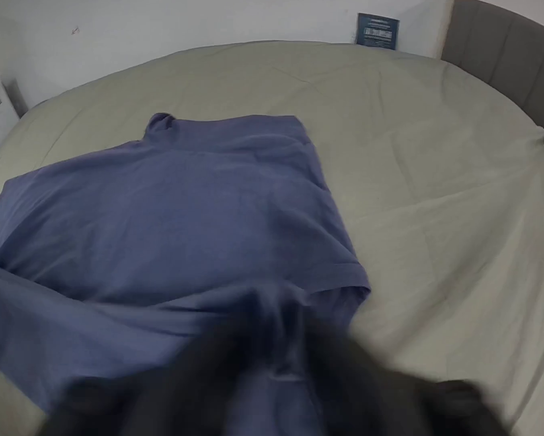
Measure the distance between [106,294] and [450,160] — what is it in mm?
402

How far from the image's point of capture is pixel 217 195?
8.08 inches

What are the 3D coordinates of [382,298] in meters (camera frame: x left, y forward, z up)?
(-0.082, 0.153, -0.062)

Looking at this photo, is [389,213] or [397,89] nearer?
[389,213]

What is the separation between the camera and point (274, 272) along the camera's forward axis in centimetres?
16.4

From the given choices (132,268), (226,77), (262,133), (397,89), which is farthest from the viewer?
(226,77)

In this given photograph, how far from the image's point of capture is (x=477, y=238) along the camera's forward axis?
16.8 cm

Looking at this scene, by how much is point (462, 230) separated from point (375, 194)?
10.1 cm

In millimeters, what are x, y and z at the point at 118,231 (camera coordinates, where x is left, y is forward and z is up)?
(150, 192, -15)

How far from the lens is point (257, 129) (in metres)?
0.245

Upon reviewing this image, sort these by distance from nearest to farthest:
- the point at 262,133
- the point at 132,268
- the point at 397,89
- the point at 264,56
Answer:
the point at 132,268
the point at 262,133
the point at 397,89
the point at 264,56

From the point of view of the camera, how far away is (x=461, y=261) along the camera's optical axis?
15.9 cm

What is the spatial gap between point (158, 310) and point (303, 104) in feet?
1.017

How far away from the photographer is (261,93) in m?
0.334

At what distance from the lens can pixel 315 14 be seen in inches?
23.62

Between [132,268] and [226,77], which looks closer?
[132,268]

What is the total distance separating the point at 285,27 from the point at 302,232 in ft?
2.792

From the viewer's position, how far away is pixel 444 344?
0.409 feet

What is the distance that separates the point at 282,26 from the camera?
0.644m

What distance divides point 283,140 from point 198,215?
0.375ft

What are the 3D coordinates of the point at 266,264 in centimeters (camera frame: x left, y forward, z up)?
(0.4, 16.9, -3.5)

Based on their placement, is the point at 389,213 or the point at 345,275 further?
the point at 389,213

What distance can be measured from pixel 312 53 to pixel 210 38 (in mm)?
464
